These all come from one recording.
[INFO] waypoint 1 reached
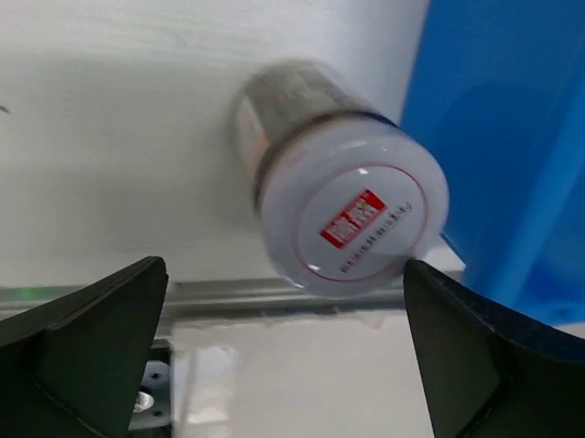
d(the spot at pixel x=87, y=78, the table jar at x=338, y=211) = 12.8 cm
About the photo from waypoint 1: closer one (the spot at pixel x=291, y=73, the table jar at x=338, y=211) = the table jar at x=338, y=211
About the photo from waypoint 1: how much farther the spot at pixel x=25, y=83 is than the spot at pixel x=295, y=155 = 5.2 cm
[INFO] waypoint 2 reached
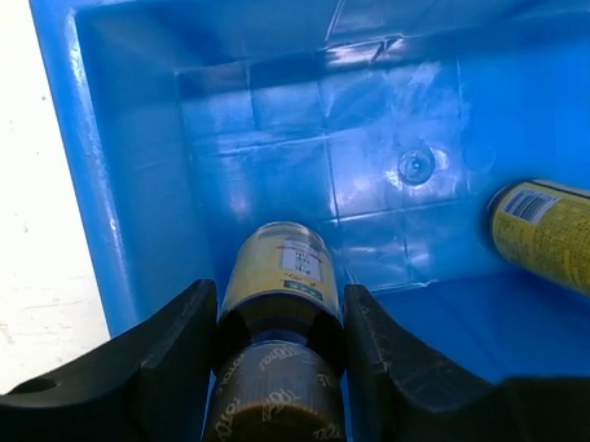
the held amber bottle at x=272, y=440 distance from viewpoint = 9.6 cm
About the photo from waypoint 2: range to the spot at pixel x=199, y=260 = 24.3 cm
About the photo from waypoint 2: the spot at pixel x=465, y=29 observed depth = 24.5 cm
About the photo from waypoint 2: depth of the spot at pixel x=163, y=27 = 16.8 cm
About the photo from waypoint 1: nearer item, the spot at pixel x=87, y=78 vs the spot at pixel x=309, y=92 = the spot at pixel x=309, y=92
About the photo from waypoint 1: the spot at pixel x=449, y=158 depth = 18.0 cm
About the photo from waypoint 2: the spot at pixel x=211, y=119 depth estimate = 25.1 cm
